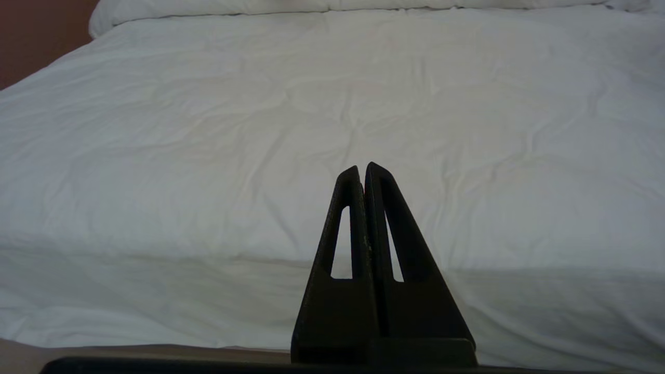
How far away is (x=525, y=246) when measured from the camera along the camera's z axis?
16.72 inches

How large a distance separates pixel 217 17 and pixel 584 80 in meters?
1.035

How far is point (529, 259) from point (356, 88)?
46.5 cm

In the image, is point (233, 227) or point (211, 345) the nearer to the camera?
point (233, 227)

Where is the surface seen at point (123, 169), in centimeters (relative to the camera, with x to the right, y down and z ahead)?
(-33.2, -3.6, 53.6)

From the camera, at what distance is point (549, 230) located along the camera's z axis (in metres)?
0.432

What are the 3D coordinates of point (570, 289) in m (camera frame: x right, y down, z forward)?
(0.303, 0.124, 0.422)

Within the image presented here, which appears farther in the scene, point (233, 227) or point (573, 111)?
point (573, 111)

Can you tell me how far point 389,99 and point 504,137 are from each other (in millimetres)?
226

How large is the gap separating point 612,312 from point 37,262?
0.813 m

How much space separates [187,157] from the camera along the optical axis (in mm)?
550

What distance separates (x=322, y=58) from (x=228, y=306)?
1.987ft

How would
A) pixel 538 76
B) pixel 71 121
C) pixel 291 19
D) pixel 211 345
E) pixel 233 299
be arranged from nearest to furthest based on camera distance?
pixel 233 299, pixel 211 345, pixel 71 121, pixel 538 76, pixel 291 19

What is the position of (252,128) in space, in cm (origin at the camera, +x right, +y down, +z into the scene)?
(-14.3, -11.5, 60.9)

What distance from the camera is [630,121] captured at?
592 mm

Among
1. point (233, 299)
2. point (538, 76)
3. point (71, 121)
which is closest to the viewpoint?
point (233, 299)

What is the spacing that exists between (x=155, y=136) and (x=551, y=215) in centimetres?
63.7

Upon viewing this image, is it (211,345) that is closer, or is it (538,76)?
(211,345)

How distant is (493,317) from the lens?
1.491 feet

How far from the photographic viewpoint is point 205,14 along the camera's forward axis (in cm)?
109.9

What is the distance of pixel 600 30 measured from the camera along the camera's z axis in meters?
0.905

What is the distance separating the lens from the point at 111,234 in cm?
47.2

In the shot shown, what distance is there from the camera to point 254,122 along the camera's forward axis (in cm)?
62.1
